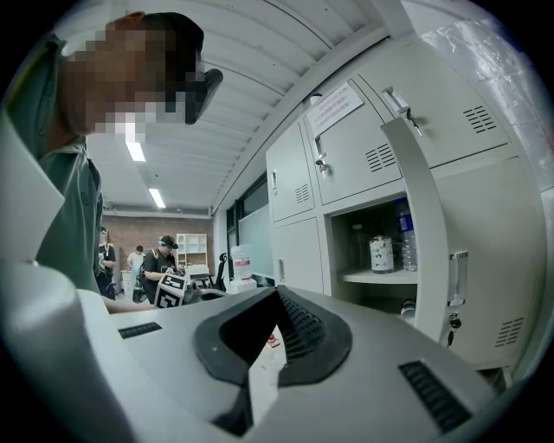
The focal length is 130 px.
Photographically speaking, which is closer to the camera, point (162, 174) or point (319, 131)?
point (319, 131)

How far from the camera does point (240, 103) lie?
4.004 feet

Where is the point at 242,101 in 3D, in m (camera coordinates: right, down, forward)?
(-0.408, -1.418, 1.204)

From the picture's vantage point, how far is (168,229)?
3661mm

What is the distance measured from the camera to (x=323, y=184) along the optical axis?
1.367 ft

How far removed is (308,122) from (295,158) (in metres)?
0.17

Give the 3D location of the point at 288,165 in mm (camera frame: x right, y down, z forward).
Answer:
(52, -254, 570)

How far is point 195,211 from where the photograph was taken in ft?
13.72

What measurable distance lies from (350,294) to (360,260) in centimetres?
14.6

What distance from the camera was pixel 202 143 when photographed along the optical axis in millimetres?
1714

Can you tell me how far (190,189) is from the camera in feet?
10.06

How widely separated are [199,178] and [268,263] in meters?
2.42

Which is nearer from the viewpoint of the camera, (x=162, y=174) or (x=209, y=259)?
(x=162, y=174)

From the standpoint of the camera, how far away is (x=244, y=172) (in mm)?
2359

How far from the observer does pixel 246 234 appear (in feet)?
9.90

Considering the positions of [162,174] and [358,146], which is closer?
[358,146]

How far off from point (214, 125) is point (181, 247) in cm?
398.2

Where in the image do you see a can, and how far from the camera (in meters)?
(380,253), 0.329 meters
